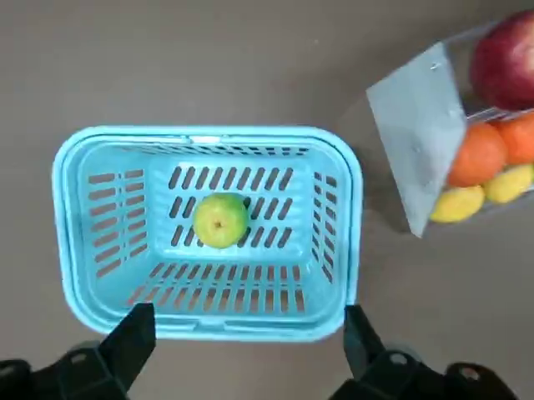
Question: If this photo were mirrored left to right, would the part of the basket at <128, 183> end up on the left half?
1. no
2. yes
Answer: 1. no

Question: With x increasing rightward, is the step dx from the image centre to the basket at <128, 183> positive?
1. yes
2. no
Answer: 2. no

